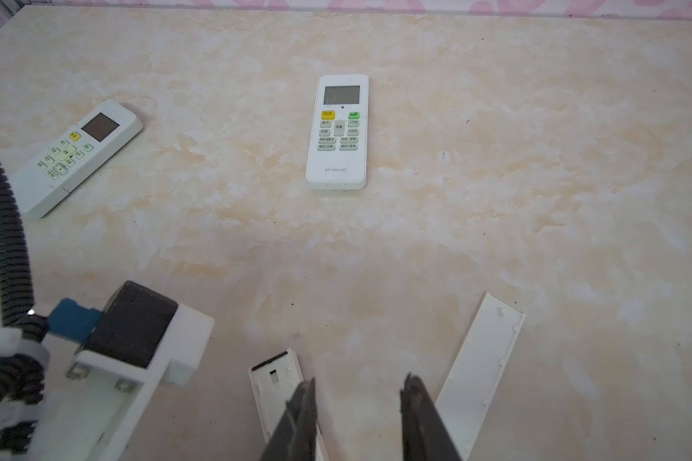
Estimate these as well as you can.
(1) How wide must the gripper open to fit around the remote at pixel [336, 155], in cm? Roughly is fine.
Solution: 5 cm
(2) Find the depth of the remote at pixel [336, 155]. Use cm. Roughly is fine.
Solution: 29 cm
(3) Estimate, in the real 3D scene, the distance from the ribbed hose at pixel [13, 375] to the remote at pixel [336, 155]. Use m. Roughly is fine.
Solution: 0.23 m
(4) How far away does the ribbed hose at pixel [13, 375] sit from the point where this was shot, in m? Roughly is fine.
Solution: 0.11 m
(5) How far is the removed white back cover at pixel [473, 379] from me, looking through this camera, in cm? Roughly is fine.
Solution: 21 cm
